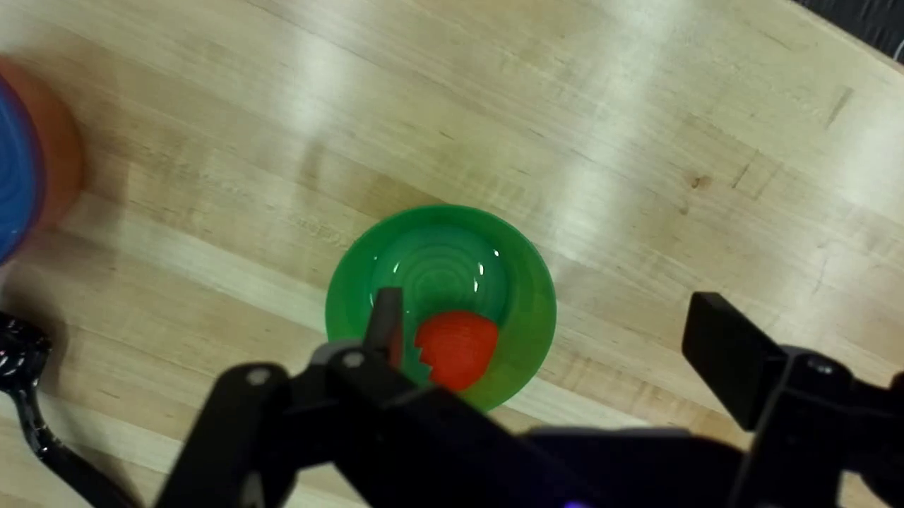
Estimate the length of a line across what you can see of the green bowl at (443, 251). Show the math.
Real span ≈ 12.5 cm
Edges: (350, 248), (550, 345)
Apparent span = √((550 − 350)² + (345 − 248)²) = 222 px
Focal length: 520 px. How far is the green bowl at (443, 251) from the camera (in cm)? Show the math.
Distance = focal length × real span / apparent span = 520 × 12.5 / 222 = 29.3 cm
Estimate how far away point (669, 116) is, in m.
0.297
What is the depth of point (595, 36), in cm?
28.4
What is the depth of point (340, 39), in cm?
27.7
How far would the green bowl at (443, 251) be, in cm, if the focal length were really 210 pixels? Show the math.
Distance = focal length × real span / apparent span = 210 × 12.5 / 222 = 11.8 cm
